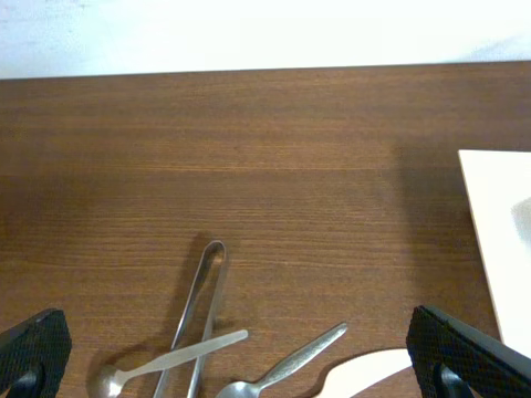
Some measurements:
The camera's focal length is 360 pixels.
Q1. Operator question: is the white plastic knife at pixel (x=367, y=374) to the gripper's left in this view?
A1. No.

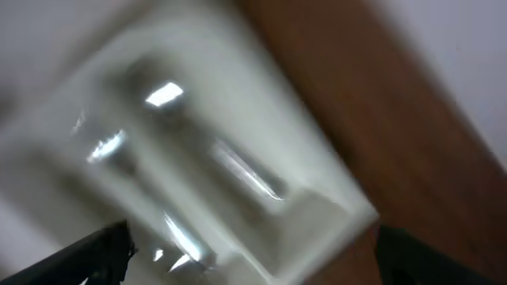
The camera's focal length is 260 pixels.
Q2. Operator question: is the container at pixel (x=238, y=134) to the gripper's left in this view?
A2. Yes.

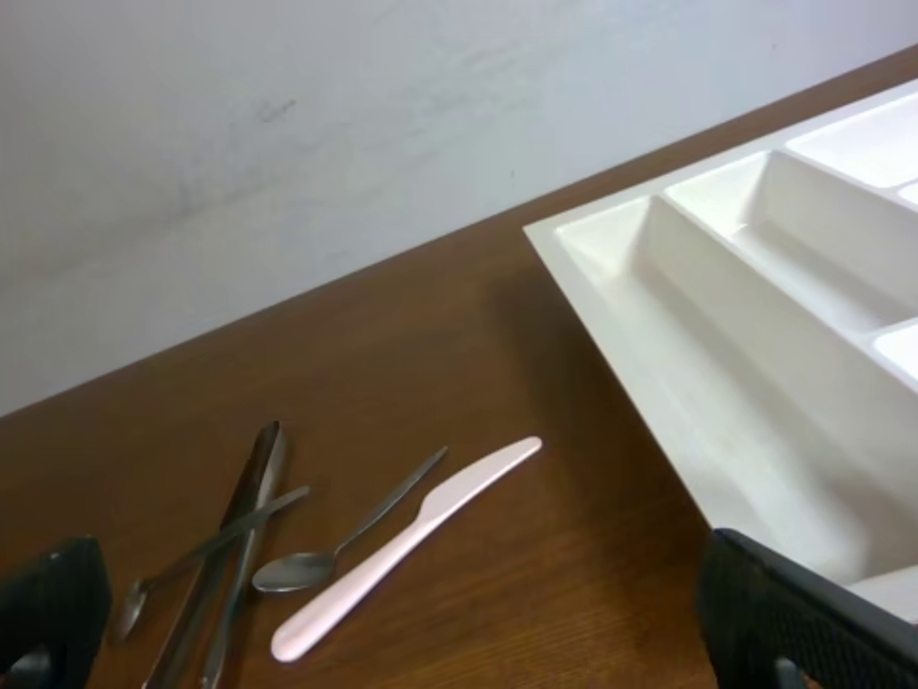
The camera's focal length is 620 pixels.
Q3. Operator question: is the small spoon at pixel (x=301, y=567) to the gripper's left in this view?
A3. Yes.

